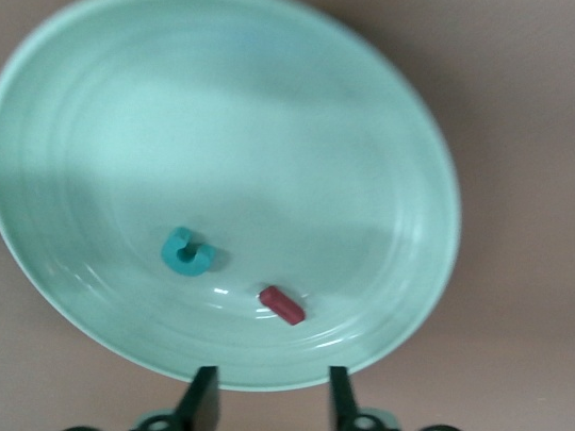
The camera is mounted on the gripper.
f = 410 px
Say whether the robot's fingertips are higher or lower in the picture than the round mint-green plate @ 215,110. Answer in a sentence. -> The robot's fingertips are lower in the picture.
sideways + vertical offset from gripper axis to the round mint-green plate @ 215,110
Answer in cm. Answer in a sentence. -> The in-plane displacement from the gripper axis to the round mint-green plate @ 215,110 amounts to 2.3 centimeters to the left and 11.1 centimeters up.
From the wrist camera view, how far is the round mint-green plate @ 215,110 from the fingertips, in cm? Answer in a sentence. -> The separation between the fingertips and the round mint-green plate @ 215,110 measures 11.4 centimeters.
